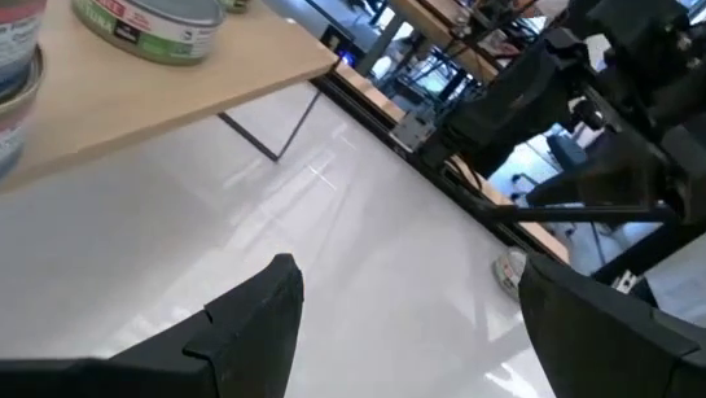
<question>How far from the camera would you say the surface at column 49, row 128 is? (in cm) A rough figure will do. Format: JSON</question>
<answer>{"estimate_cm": 19}</answer>
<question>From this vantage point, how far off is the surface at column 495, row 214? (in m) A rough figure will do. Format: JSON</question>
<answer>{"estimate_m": 0.72}</answer>
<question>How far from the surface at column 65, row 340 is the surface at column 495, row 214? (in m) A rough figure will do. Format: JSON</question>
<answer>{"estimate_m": 0.63}</answer>
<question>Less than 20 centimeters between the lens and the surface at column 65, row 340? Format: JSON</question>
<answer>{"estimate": false}</answer>
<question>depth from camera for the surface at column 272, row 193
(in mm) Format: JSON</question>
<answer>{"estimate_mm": 482}</answer>
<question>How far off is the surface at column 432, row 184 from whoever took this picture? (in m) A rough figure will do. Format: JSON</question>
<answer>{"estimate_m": 0.72}</answer>
